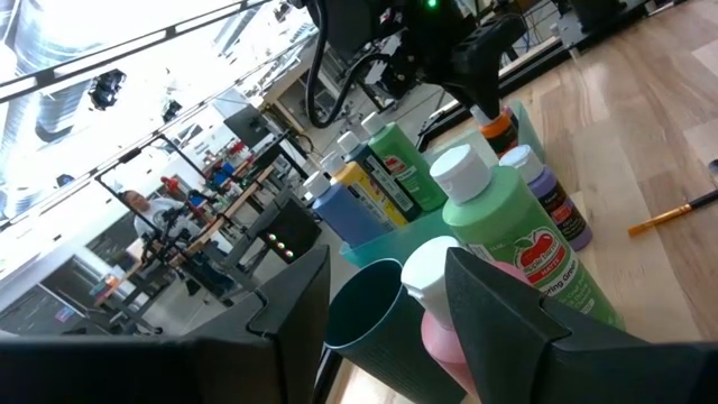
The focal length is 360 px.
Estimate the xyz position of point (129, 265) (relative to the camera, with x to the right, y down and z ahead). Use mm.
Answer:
(-2221, 569, 3448)

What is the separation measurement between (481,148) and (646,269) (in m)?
0.364

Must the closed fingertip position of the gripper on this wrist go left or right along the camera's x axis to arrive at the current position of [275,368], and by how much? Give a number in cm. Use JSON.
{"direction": "left", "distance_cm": 2.2}

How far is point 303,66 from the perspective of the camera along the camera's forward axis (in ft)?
15.808

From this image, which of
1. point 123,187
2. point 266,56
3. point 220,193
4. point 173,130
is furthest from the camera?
point 266,56

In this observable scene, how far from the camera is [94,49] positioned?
8.462ft

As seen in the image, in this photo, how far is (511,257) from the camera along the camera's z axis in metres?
0.195

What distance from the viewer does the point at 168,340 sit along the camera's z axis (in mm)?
36

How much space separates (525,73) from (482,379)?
2.315ft

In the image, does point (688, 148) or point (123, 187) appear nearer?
point (688, 148)

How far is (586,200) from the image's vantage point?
0.343 m

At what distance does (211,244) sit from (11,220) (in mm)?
1979

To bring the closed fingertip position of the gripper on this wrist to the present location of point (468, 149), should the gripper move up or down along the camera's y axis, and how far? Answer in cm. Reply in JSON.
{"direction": "up", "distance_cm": 4.9}

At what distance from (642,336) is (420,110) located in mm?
4156

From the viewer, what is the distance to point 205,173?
3.510 m

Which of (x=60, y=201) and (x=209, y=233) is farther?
(x=60, y=201)

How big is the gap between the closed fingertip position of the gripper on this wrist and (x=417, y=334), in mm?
153

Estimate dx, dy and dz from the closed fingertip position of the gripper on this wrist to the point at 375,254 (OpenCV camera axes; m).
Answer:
(0.007, 0.041, 0.343)

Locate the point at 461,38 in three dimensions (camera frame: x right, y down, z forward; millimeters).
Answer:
(95, -158, 342)

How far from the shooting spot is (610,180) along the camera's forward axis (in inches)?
13.41

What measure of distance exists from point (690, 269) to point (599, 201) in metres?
0.108

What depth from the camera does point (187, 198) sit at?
3123mm

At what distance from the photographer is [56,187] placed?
3.437m

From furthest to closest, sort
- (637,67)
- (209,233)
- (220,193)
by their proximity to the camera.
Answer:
(220,193) → (209,233) → (637,67)

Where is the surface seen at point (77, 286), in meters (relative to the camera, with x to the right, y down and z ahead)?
(-2.695, 0.767, 3.412)

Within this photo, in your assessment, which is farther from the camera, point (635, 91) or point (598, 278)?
point (635, 91)

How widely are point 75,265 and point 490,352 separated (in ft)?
14.389
